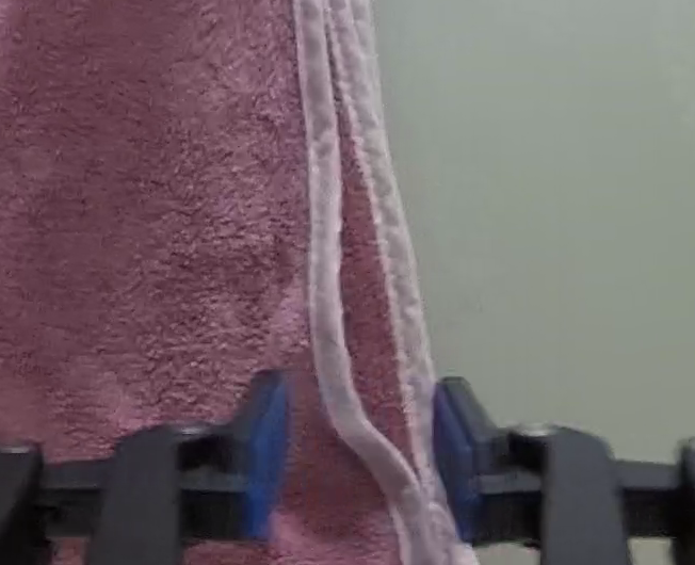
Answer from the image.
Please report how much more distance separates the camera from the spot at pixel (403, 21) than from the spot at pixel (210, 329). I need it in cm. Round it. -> Around 4 cm, I think.
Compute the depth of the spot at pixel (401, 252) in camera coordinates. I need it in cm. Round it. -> The depth is 20 cm.
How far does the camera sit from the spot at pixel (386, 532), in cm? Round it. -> Somewhere near 16 cm.
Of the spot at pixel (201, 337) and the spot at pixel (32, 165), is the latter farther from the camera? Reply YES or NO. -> YES
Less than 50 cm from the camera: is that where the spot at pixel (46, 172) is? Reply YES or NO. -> YES
